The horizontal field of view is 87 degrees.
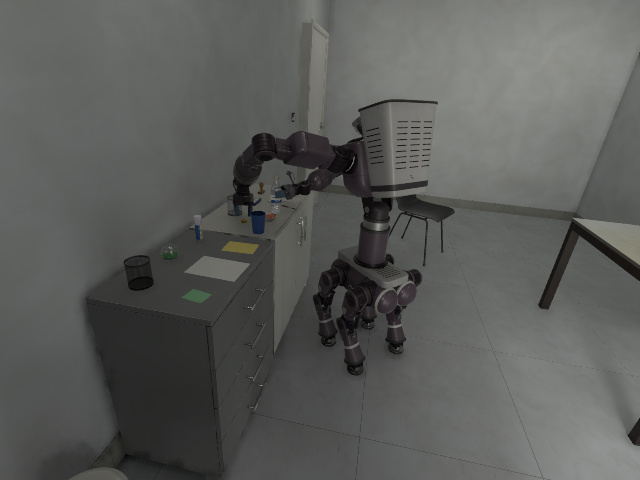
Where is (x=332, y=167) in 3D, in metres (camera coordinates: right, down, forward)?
(0.059, -0.343, 1.594)

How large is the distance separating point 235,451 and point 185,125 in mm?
1486

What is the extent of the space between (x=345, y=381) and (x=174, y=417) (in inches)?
36.42

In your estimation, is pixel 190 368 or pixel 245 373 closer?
pixel 190 368

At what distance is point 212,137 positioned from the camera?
1.825 meters

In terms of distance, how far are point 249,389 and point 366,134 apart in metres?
1.284

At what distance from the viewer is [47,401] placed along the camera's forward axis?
41.26 inches

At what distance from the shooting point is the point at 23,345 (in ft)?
3.110

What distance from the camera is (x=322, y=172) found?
78.60 inches

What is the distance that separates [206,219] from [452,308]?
6.282 ft

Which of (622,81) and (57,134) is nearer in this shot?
(57,134)

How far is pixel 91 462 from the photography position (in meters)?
1.270

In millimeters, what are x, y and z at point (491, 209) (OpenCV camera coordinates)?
(2468, -439, 4855)

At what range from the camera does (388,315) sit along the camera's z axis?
2101 mm

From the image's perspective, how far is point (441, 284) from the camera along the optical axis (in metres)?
2.910

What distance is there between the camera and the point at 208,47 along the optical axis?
1.666 m

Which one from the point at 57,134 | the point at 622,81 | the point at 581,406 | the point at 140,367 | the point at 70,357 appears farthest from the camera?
the point at 622,81

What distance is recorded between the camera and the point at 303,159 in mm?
1454

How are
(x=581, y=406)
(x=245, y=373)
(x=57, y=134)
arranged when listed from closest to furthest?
(x=57, y=134)
(x=245, y=373)
(x=581, y=406)

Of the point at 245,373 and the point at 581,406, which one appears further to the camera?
the point at 581,406

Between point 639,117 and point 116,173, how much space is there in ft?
16.669

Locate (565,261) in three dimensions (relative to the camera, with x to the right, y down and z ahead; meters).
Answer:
(1.808, 0.158, 2.486)

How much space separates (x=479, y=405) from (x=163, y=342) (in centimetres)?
161.4
